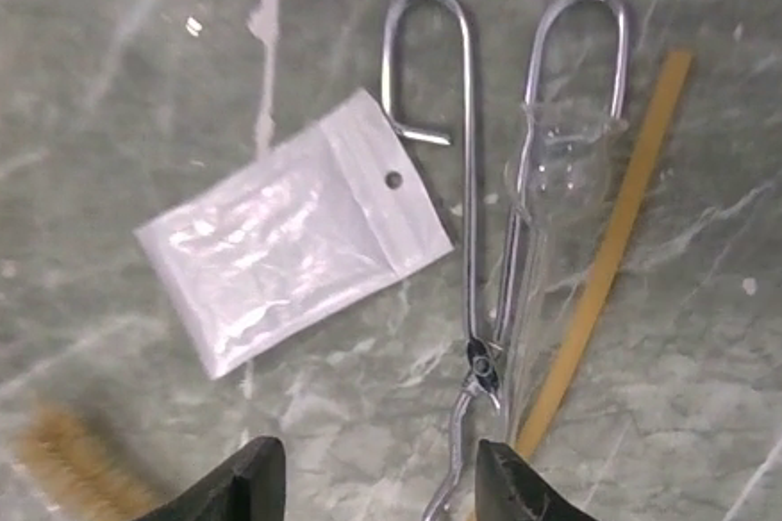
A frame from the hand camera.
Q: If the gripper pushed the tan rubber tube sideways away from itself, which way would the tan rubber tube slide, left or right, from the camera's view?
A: right
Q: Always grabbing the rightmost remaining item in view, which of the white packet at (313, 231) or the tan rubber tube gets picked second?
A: the white packet
